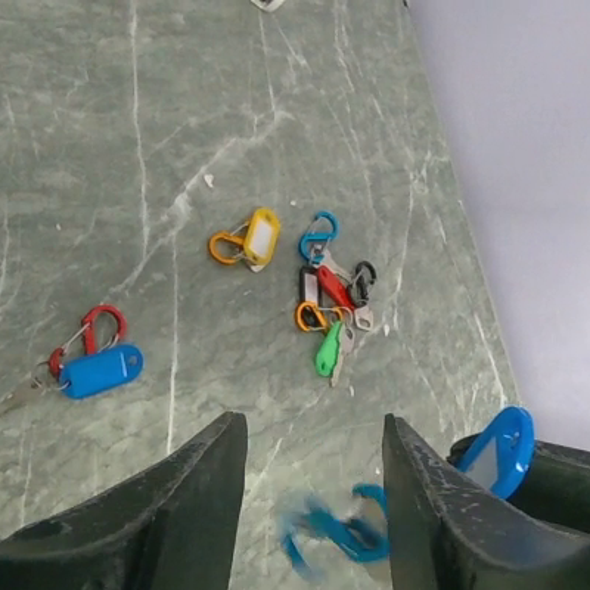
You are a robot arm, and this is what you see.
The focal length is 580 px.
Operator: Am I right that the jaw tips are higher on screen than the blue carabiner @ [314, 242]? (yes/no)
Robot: No
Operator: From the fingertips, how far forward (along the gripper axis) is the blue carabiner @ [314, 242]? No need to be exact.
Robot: 11 inches
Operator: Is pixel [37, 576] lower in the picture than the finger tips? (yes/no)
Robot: Yes
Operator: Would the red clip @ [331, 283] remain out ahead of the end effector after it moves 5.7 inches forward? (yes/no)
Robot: Yes
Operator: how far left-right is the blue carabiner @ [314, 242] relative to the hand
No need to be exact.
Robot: 1 inch left
